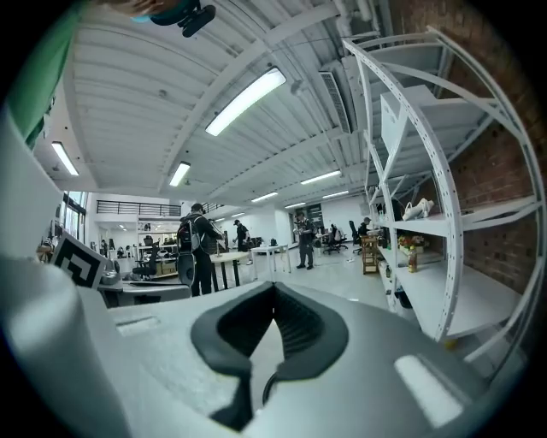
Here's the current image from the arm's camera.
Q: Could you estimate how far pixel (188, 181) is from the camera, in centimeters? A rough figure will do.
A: About 287 centimeters.
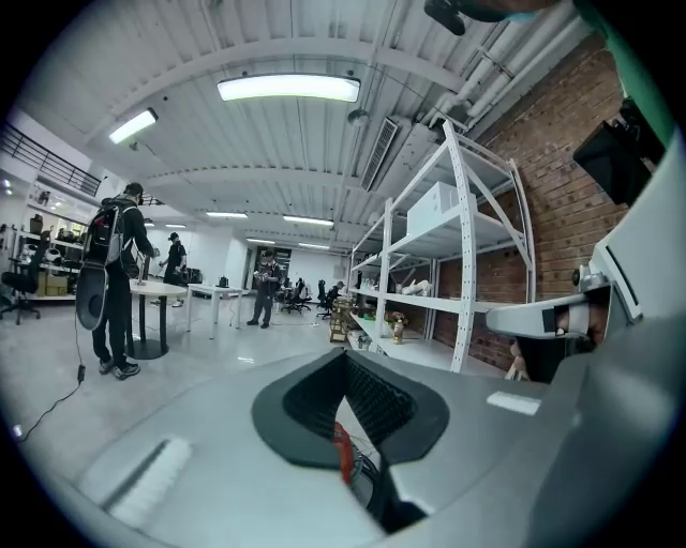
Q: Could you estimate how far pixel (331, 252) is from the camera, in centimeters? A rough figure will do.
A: About 557 centimeters.
